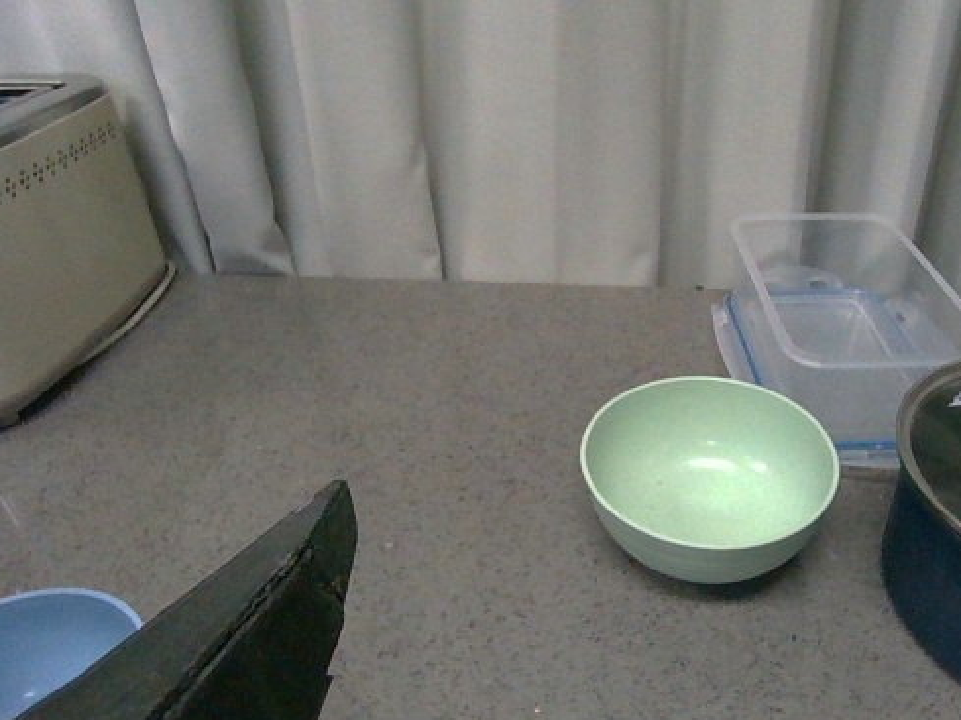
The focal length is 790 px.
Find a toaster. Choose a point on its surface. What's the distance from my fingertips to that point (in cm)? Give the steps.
Where the fingertips would meet: pixel (659, 500), depth: about 10.0 cm
Toaster: pixel (67, 256), depth: about 57.1 cm
Forward = object depth - fingertip depth = 57.1 - 10.0 = 47.1 cm
Right of the fingertips: about -39.9 cm
Down from the fingertips: about -7.3 cm
Straight-line distance = sqrt(forward^2 + right^2 + down^2) = sqrt(47.1^2 + (-39.9)^2 + (-7.3)^2) = 62.2 cm
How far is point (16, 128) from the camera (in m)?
0.527
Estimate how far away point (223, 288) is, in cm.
72.1
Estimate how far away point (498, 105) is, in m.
0.622
